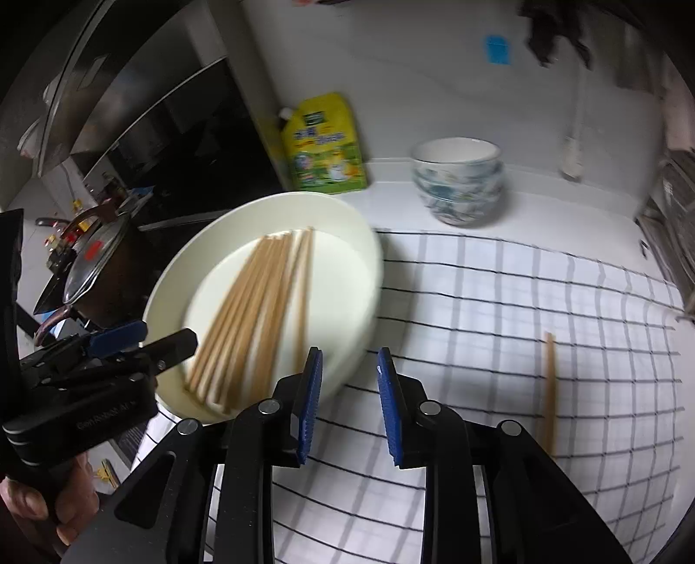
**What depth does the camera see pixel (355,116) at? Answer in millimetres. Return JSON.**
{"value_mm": 358}

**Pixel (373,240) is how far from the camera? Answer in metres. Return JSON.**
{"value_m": 0.237}

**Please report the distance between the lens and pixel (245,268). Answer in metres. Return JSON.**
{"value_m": 0.341}

